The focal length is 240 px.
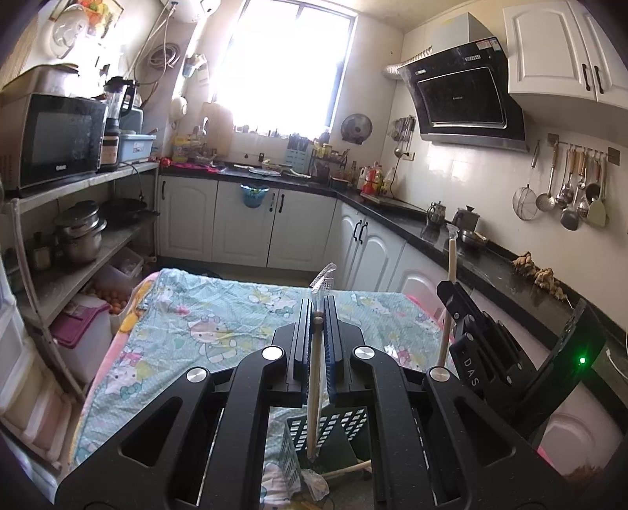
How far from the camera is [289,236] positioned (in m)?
1.687

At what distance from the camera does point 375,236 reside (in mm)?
1174

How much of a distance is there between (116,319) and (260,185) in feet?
3.749

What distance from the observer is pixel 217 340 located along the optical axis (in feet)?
1.342

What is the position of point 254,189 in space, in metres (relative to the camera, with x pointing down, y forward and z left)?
(-0.368, 1.402, 0.355)

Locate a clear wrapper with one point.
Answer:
(314, 392)

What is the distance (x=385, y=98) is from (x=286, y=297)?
7.250 ft

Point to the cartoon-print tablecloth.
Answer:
(220, 314)

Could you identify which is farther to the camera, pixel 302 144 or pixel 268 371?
pixel 302 144

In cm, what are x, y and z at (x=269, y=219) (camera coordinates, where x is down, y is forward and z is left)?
(-20.7, 159.9, 29.2)

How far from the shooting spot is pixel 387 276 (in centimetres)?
104.3

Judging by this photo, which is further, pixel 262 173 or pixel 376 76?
pixel 376 76

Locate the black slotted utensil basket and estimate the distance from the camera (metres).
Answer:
(341, 427), 0.209 metres

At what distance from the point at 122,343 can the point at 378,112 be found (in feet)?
7.946

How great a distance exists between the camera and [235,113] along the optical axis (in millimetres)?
1787

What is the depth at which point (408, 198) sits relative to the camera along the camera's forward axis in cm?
175.4

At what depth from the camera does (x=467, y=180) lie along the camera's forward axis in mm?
1189

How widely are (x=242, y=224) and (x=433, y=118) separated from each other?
1.491 m

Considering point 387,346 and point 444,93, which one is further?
point 444,93

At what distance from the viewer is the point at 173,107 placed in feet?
4.454
